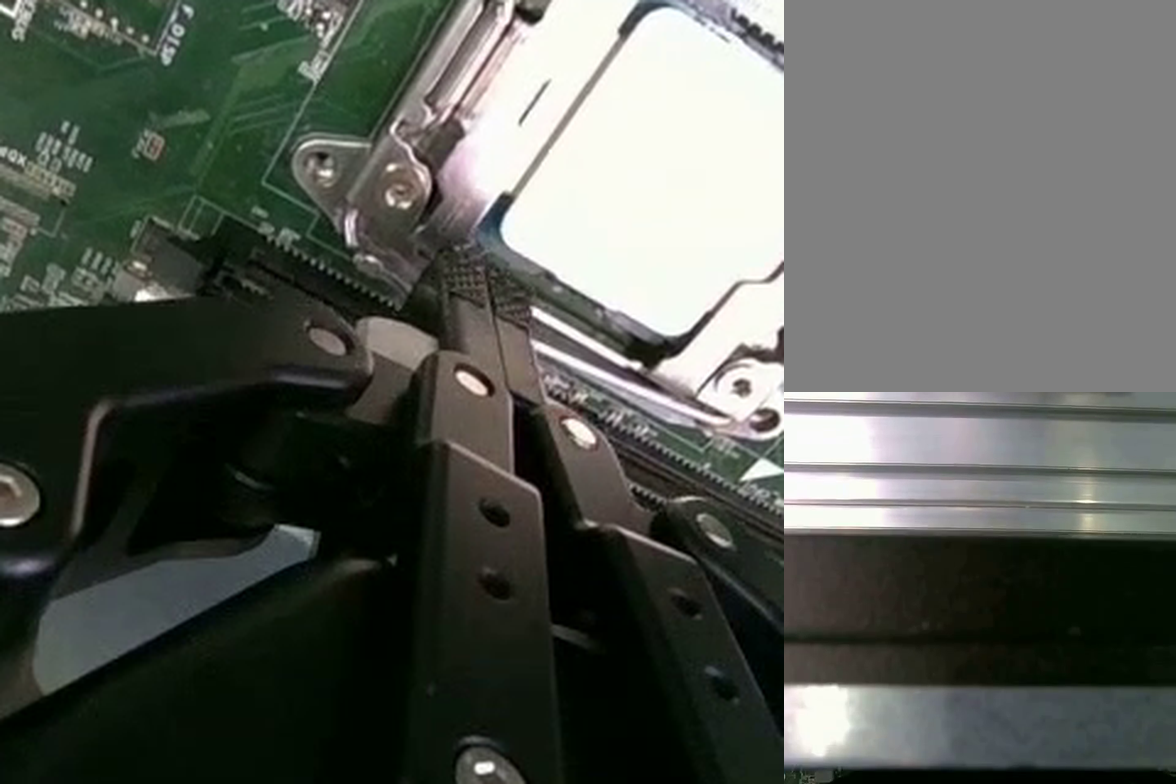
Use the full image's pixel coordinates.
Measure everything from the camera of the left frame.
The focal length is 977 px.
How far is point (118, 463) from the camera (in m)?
0.091
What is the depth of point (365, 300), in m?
0.169
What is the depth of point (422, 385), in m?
0.114
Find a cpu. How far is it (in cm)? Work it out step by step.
Location: (685, 167)
Edge pixels: (598, 301), (766, 59)
Size in the image = √((766 - 598)² + (301 - 59)²) = 295 px
True size ≈ 4.4 cm
Distance = focal length × true size / size in the image = 977 × 4.4 / 295 = 14.6 cm
